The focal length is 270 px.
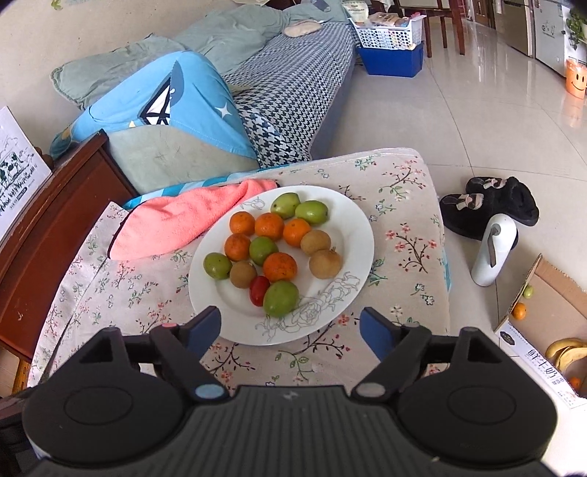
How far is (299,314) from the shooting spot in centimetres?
23.3

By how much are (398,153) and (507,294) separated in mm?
416

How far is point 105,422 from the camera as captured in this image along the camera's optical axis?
3.8cm

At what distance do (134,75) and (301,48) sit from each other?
799 mm

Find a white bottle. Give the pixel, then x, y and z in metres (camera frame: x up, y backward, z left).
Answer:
[493,252], at (-0.011, -0.397, -0.370)

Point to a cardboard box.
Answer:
(550, 319)

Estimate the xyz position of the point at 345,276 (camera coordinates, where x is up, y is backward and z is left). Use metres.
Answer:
(-0.026, -0.242, -0.051)

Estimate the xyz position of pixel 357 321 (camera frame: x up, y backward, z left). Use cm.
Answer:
(-6.4, -22.5, -5.8)

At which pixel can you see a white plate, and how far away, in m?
(352, 235), 0.271 m

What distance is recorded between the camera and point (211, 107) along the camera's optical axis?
367mm

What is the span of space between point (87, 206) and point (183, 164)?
0.738ft

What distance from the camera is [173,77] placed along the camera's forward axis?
1.081 ft

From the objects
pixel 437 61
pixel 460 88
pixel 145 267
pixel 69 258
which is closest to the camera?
pixel 145 267

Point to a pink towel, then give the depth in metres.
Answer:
(183,219), 0.366 metres

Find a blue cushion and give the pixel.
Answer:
(176, 106)

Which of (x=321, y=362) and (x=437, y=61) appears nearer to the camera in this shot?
(x=321, y=362)

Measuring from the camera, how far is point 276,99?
0.565 meters

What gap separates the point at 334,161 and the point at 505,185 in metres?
0.502

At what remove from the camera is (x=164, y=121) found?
392 millimetres

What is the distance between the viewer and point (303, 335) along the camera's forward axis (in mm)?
215

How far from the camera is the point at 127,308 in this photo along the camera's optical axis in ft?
1.052

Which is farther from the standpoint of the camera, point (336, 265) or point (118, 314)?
point (118, 314)

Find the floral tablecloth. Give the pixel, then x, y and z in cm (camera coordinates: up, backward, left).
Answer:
(403, 191), at (6.6, -29.8, -13.4)
